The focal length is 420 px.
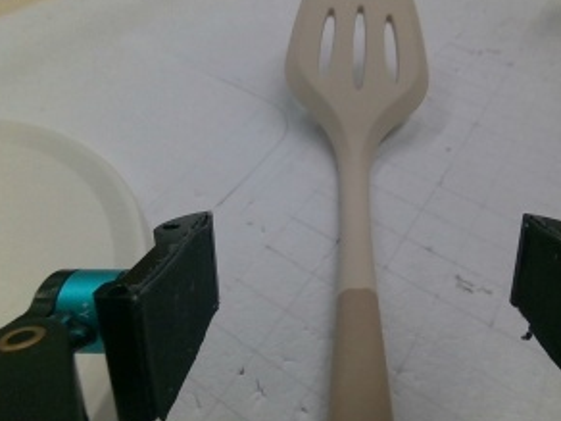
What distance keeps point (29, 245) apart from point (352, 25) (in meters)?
0.19

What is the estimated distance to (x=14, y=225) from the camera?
0.574 feet

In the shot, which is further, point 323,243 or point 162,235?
point 323,243

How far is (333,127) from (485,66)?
141 mm

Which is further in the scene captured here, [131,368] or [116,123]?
[116,123]

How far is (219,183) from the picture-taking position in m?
0.20

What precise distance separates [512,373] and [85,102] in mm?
250

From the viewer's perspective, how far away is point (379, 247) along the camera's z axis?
0.18 meters

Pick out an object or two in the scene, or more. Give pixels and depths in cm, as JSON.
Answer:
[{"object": "spatula", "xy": [354, 179], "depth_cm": 19.5}]

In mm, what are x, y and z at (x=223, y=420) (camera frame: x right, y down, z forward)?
(-18, 68, 135)

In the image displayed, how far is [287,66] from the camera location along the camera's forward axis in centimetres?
22.9

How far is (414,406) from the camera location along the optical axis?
0.14 m

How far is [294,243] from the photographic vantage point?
0.592 ft

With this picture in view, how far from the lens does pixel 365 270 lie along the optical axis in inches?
6.45

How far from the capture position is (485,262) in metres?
0.17

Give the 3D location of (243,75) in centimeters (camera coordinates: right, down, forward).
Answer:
(-2.2, -8.4, 26.3)

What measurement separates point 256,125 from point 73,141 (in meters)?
0.09

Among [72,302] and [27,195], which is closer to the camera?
[72,302]
